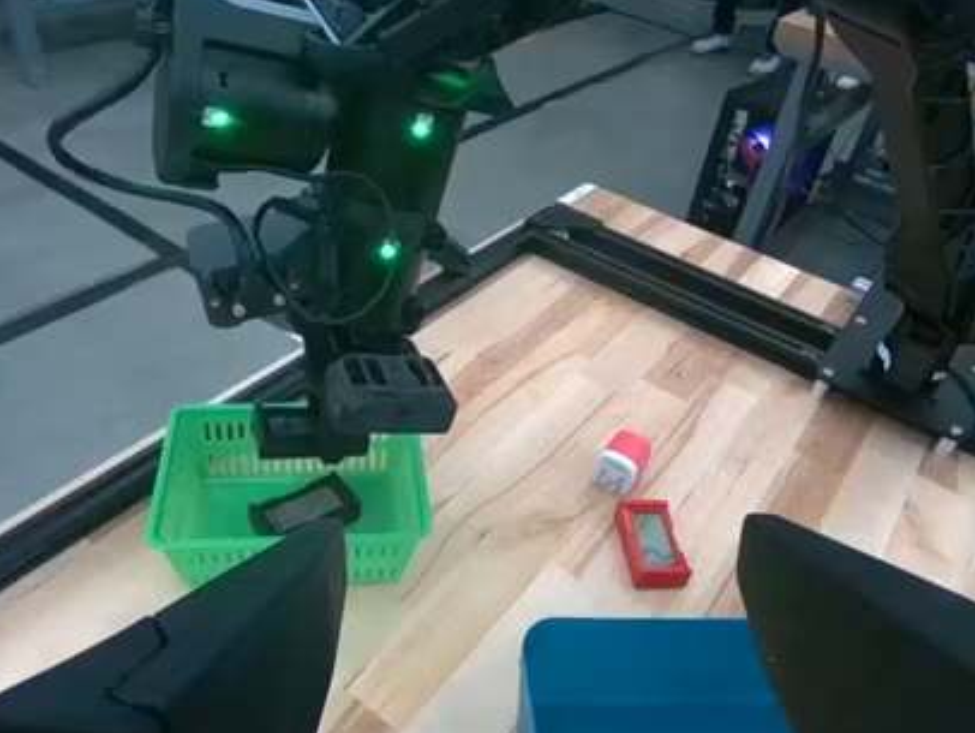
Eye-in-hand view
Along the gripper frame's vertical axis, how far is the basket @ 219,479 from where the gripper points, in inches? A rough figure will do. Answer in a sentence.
For the arm to point straight at the basket @ 219,479, its up/down shift in gripper coordinates is 6 inches down.

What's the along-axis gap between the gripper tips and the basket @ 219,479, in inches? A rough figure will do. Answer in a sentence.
Along the tool axis, the basket @ 219,479 sits beyond the tool tip by 15 inches.

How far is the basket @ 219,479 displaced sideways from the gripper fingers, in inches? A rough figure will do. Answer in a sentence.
I need to move sideways to line up with the basket @ 219,479, and the move is 7 inches left.

